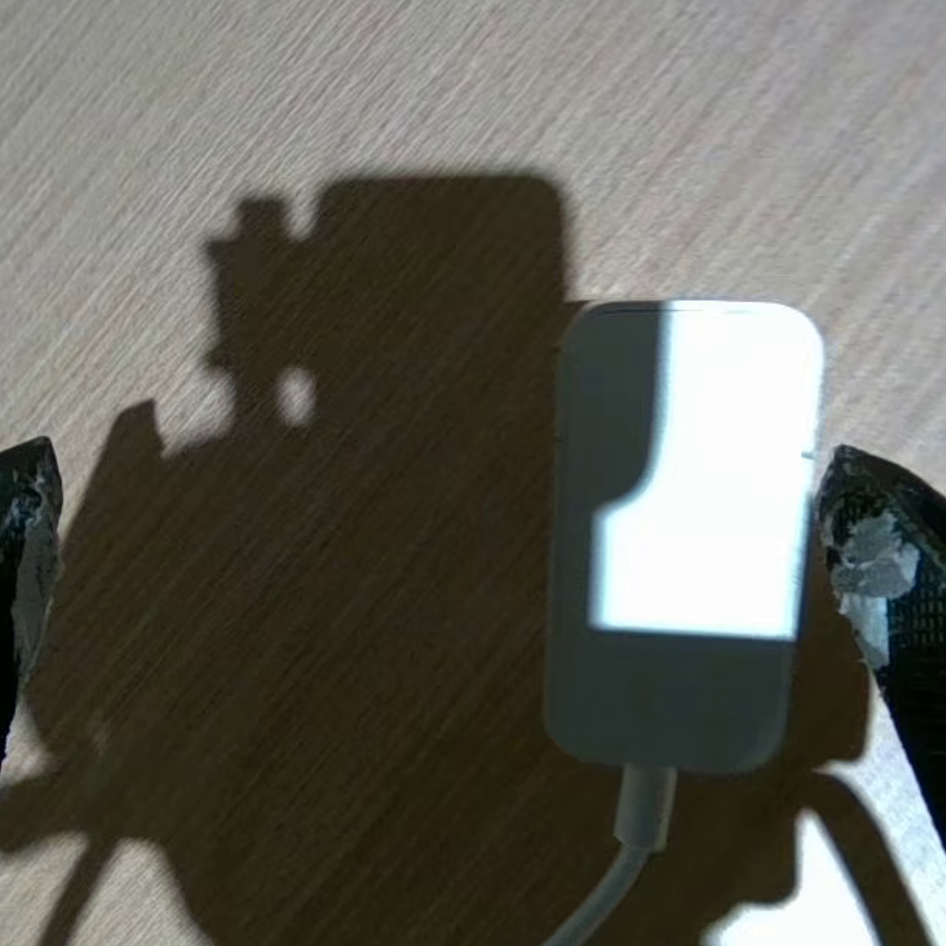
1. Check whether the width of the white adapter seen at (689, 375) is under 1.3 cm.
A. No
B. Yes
A.
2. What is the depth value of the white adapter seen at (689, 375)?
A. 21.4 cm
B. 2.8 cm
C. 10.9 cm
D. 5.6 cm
C.
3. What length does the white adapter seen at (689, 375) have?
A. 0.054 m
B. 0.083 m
A.
